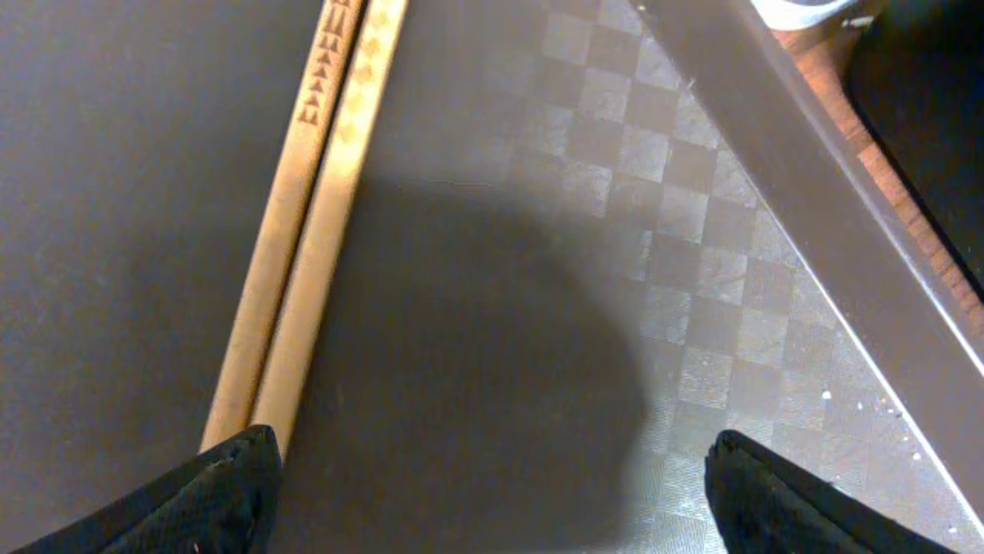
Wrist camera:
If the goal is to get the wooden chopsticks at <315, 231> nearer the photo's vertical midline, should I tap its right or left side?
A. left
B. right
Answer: A
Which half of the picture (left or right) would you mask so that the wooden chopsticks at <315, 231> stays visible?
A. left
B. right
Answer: B
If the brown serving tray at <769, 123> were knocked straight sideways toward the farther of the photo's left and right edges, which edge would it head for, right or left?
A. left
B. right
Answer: A
